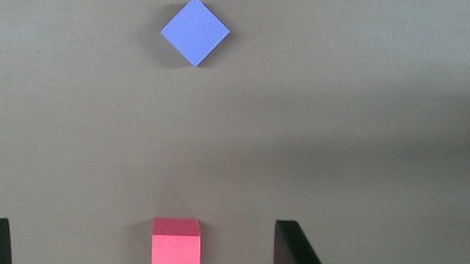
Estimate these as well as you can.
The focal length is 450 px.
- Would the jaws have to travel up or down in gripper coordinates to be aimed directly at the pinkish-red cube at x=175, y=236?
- down
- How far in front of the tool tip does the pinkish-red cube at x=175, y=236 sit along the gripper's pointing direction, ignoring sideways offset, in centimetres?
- 37.6 cm
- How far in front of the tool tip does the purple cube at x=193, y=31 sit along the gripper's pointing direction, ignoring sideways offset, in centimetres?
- 38.8 cm
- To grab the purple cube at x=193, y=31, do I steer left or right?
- right
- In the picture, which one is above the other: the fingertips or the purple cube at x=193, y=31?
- the purple cube at x=193, y=31
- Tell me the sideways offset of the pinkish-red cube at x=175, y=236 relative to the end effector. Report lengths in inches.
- 0.6 in to the right
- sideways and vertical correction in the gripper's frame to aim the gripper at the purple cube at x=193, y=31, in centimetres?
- 3.8 cm to the right, then 8.3 cm up
